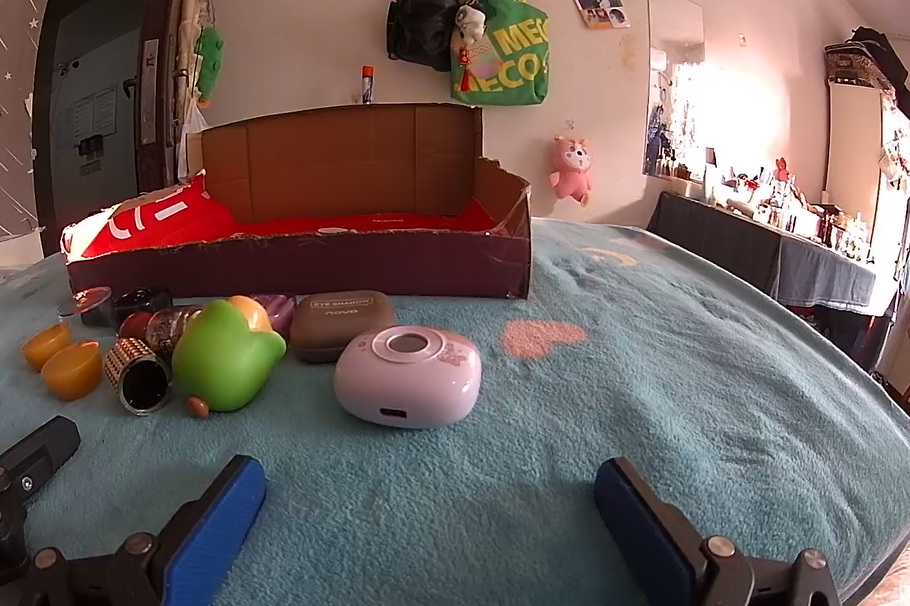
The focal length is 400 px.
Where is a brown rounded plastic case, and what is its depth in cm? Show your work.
Location: (342, 325)
Endpoints: (290, 331), (395, 322)
Size in the image = sqrt((395 - 290)^2 + (331 - 322)^2) = 105 px
Physical size: about 4.6 cm
Distance = focal length * physical size / size in the image = 400 * 4.6 / 105 = 17.5 cm
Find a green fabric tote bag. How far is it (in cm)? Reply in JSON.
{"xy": [504, 62], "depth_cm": 95.7}
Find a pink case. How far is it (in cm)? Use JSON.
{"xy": [408, 376], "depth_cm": 12.4}
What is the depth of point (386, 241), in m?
0.211
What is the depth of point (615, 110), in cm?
115.5
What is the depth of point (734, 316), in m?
0.233
